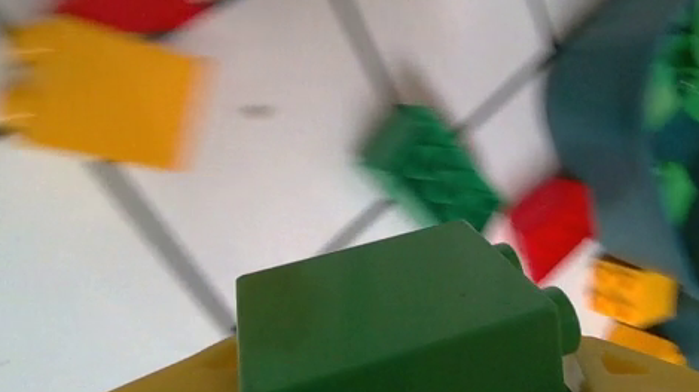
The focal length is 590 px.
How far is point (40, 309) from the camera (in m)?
0.17
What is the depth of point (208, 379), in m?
0.07
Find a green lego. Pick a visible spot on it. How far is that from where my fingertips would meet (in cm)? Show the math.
Where the fingertips would meet: at (420, 367), depth ≈ 9.4 cm
Green lego: at (403, 366), depth ≈ 6.1 cm
Ahead = object depth - fingertip depth = 6.1 - 9.4 = -3.3 cm
Right of the fingertips ≈ -0.2 cm
Down from the fingertips ≈ -1.2 cm
Total distance = √(ahead² + right² + down²) = √((-3.3)² + (-0.2)² + (-1.2)²) = 3.5 cm
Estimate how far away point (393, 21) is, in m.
0.23
